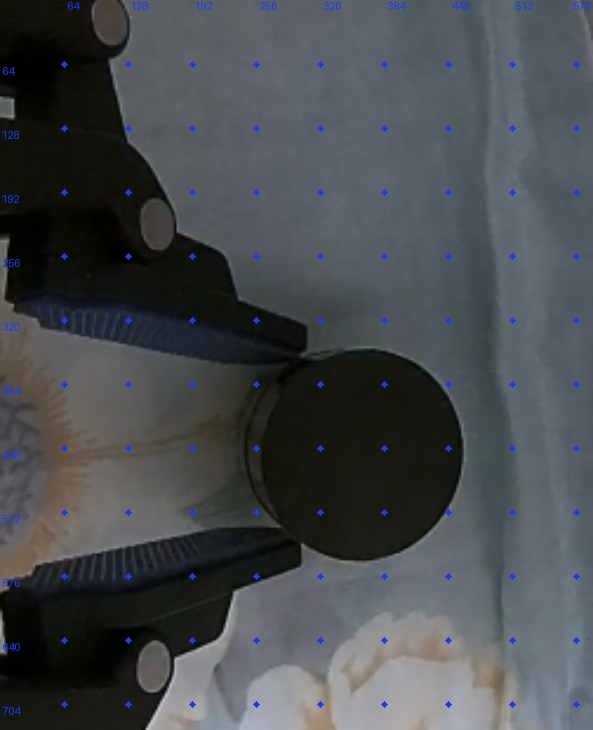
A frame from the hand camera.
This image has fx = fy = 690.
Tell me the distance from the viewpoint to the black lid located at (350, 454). 10.6 centimeters.
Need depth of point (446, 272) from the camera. 13.2 centimeters.
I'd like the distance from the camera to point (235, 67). 12.3 centimeters.
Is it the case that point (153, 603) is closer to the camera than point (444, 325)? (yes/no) Yes.
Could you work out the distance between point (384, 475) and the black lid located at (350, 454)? 0.6 centimeters.
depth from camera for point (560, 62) 12.8 centimeters.
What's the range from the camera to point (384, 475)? 10.7 centimeters.
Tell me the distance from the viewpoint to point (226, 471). 12.4 centimeters.
